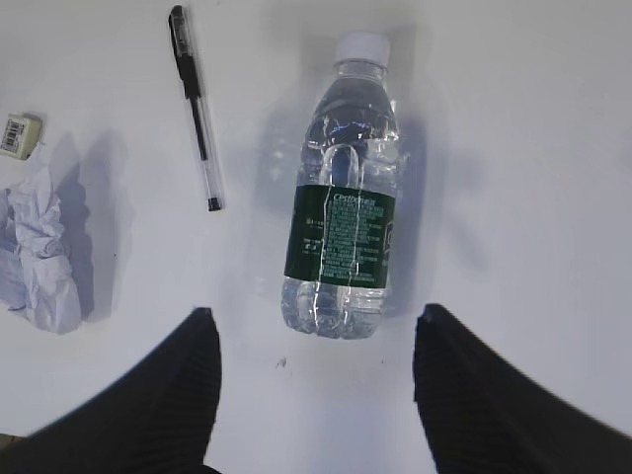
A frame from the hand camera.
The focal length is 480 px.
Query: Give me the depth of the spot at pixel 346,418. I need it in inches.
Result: 12.4 inches from the camera.
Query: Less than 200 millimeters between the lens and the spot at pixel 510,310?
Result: no
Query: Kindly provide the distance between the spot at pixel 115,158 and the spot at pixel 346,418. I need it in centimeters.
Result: Around 24.6 centimeters.
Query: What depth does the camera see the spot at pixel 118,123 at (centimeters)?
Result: Depth: 36.2 centimeters.
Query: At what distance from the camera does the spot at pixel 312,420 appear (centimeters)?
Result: Roughly 31.9 centimeters.
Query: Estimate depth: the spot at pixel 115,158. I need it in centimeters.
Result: Looks like 36.1 centimeters.
